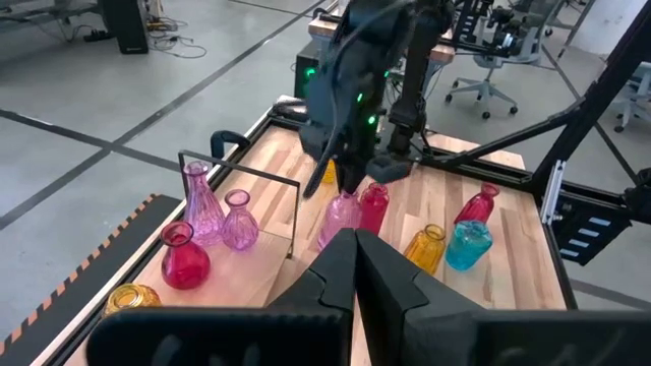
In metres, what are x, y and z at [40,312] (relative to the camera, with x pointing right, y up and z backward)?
(-1.128, -0.499, -1.280)

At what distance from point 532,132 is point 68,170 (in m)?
2.27

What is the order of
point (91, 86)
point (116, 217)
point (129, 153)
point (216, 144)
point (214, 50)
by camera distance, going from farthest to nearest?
point (214, 50) → point (91, 86) → point (129, 153) → point (116, 217) → point (216, 144)

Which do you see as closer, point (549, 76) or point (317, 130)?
point (317, 130)

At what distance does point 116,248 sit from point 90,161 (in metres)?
0.76

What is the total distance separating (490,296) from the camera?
598 millimetres

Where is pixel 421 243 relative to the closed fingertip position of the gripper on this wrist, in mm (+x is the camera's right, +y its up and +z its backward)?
(151, -80, -453)

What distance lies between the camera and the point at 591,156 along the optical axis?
9.288 feet

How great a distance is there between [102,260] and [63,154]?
0.94 metres

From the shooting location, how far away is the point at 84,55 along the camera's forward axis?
296.3 cm

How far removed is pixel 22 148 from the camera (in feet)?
6.44

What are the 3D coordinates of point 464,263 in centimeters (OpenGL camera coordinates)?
(25.8, -14.8, -61.9)

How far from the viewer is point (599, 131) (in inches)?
123.22

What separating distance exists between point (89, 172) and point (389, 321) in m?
2.30

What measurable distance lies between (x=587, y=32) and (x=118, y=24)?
19.656 feet

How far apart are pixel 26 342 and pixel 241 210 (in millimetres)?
1303

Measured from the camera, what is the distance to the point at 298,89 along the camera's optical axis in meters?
2.53

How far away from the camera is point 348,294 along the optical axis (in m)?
0.06

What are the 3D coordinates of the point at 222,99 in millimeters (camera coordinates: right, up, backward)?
(-869, 714, -2713)

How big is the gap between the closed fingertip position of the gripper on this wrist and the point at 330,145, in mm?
290

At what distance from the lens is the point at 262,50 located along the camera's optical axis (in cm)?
358.8

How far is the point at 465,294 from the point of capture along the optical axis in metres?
0.59

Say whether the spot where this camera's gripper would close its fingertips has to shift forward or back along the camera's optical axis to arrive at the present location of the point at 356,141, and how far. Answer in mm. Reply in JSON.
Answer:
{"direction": "forward", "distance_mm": 318}

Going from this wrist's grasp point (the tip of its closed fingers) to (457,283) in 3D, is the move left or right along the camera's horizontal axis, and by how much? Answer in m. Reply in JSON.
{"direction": "right", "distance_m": 0.232}

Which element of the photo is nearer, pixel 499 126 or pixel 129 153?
pixel 129 153

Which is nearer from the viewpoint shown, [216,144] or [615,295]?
[216,144]

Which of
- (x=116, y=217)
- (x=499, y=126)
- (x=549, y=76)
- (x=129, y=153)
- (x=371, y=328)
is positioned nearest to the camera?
(x=371, y=328)
